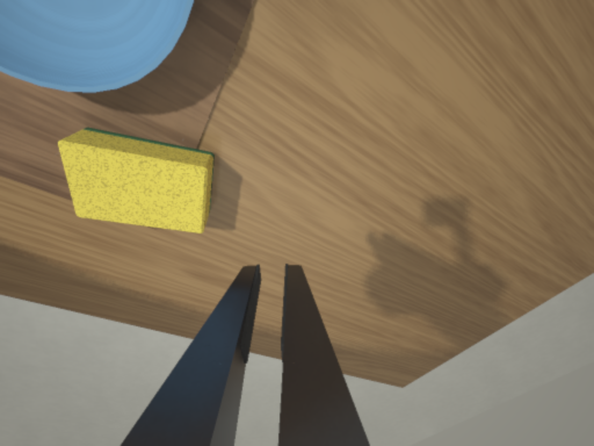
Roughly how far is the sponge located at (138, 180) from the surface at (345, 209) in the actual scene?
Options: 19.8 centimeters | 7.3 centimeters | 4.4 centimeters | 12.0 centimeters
19.8 centimeters
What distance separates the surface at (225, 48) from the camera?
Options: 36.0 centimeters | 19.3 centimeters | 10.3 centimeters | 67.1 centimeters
19.3 centimeters
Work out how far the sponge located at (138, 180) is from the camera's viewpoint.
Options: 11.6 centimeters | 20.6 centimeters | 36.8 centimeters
20.6 centimeters
